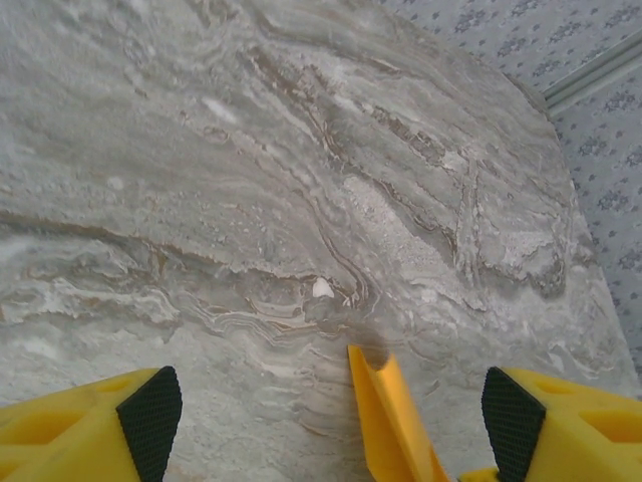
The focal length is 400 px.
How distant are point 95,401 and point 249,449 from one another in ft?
0.745

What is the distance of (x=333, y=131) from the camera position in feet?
1.363

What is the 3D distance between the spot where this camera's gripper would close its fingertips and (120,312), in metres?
0.208

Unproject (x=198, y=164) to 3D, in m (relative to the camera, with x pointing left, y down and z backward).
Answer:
(0.103, -0.062, -0.317)

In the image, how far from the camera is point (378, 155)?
1.453ft

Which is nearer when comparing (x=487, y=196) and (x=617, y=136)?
(x=487, y=196)

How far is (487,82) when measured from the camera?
65.9 cm

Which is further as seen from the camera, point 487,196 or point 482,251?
point 487,196

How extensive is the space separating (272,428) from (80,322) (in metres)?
0.146

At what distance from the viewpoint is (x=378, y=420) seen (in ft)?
1.009

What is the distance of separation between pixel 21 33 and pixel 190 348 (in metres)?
0.250

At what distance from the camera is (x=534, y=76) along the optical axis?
75.9 centimetres

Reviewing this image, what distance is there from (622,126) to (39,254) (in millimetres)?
898

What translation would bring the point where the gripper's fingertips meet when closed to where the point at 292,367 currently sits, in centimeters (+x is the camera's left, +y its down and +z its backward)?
(2.7, 6.2, -21.2)

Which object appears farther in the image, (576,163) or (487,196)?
(576,163)

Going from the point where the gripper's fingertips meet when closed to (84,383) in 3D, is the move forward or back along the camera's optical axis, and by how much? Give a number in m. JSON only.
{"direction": "forward", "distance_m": 0.137}

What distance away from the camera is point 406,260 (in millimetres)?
413

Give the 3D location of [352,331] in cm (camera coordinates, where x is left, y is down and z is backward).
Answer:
(-2.3, 7.9, -34.7)

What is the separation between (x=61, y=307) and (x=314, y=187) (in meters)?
0.224

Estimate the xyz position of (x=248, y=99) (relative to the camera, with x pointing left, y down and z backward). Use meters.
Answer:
(0.072, -0.132, -0.366)

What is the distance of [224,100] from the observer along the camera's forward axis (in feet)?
1.150

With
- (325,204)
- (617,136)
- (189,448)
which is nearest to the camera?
(189,448)

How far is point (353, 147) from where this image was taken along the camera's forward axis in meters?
0.425

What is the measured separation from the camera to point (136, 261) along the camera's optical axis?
0.878 feet

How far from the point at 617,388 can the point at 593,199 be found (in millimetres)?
357

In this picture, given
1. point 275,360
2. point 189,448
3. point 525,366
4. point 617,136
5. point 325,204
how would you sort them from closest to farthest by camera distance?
point 189,448 → point 275,360 → point 325,204 → point 525,366 → point 617,136

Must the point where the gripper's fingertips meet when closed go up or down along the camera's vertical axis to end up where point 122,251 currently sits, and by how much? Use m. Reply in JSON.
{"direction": "up", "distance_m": 0.028}
